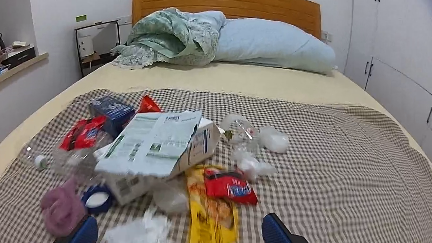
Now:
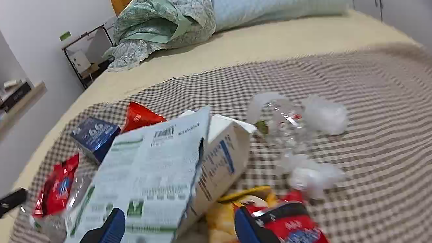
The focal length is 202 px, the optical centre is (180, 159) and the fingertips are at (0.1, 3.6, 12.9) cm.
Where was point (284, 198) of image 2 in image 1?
[233, 173]
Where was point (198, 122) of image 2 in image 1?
[194, 116]
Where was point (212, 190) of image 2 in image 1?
[191, 158]
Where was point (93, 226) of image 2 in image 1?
[126, 152]
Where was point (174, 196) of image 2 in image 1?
[178, 145]
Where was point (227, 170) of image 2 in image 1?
[203, 149]
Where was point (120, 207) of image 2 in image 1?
[143, 146]
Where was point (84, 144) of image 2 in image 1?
[104, 112]
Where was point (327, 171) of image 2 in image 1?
[262, 165]
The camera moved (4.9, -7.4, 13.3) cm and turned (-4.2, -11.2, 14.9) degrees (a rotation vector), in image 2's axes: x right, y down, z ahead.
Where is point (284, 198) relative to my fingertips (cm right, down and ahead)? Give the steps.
In image 1: (233, 173)
Lens distortion: large, but it has little effect on this depth
Without the rotation = (233, 173) rotated by (4.2, 11.2, -14.9) degrees = (278, 138)
Shift in y = 138 − 198 = -60 px
Pixels from centre = 138 − 159 = -21 px
Depth = (focal length × move down − pixels from centre × move ahead) ÷ shift = (202 × (-7.4) − (-21) × 13.3) ÷ (-60) = (-1494.8 − (-279.3)) ÷ (-60) = -1215.5 ÷ (-60) = 20.3 cm
Right of the camera ≈ 11.7 cm
Down from the camera ≈ 4.4 cm
Offset = (right, down, depth) − fingertips = (11.7, 4.4, 20.3) − (0.1, 3.6, 12.9) = (11.6, 0.8, 7.4) cm
Between the fingers? no
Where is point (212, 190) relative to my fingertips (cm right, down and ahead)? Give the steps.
In image 1: (191, 158)
Lens distortion: small
Without the rotation = (191, 158) rotated by (4.2, 11.2, -14.9) degrees = (229, 135)
Shift in y = 135 − 190 = -55 px
Pixels from centre = 135 − 159 = -24 px
Depth = (focal length × move down − pixels from centre × move ahead) ÷ shift = (202 × (-7.4) − (-24) × 13.3) ÷ (-55) = (-1494.8 − (-319.2)) ÷ (-55) = -1175.6 ÷ (-55) = 21.4 cm
Right of the camera = (x − centre x) × depth ÷ focal length = (212 − 180) × 21.4 ÷ 202 = 3.4 cm
Down from the camera = (y − centre y) × depth ÷ focal length = (190 − 159) × 21.4 ÷ 202 = 3.3 cm
Offset = (right, down, depth) − fingertips = (3.4, 3.3, 21.4) − (0.1, 3.6, 12.9) = (3.3, -0.3, 8.5) cm
Between the fingers? no
